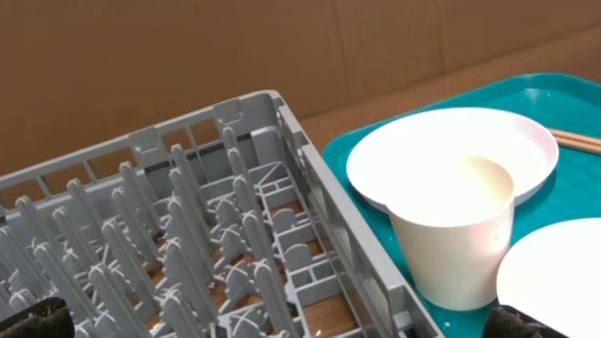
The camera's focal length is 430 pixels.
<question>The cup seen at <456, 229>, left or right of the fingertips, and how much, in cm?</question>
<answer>9.6cm to the right.</answer>
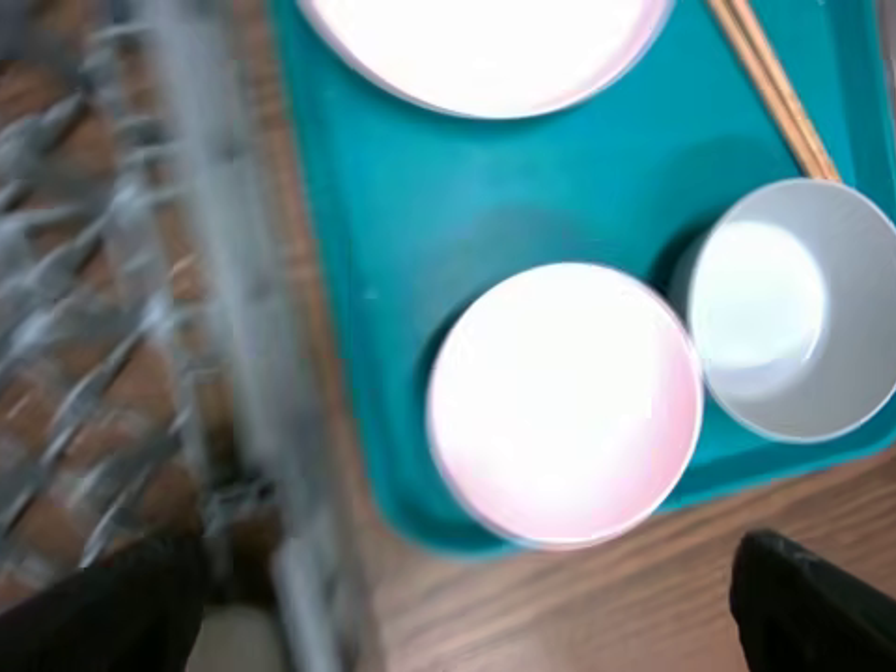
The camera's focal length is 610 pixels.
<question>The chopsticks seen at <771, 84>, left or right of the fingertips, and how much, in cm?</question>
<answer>15.8cm to the right.</answer>
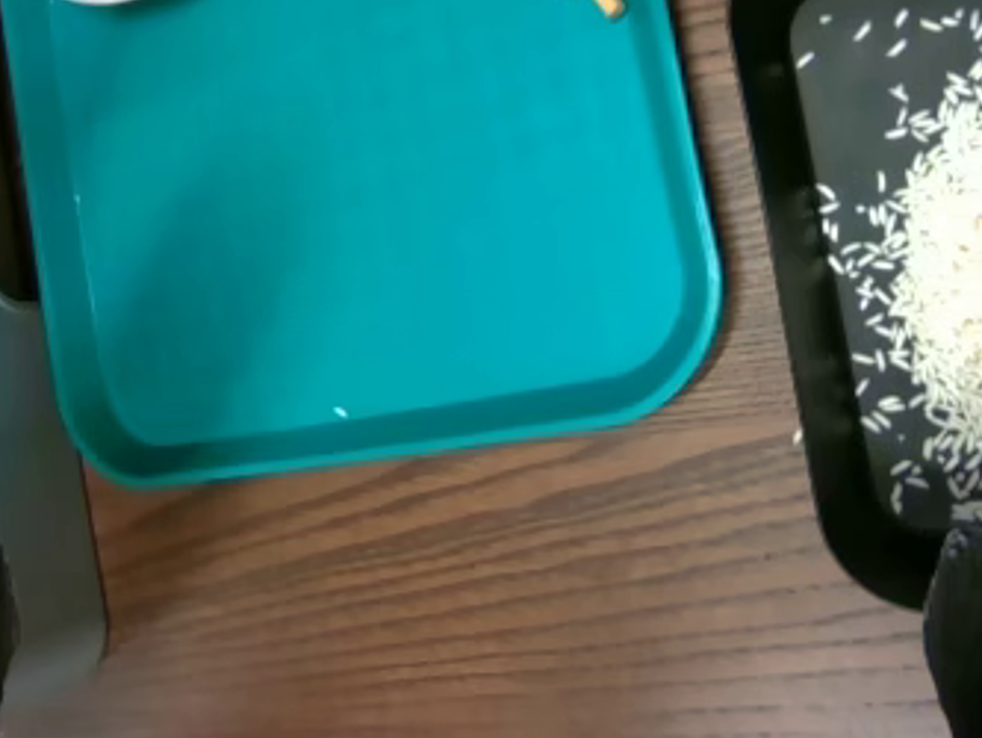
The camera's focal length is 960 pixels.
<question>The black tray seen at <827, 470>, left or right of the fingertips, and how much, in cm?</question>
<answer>10.6cm to the right.</answer>
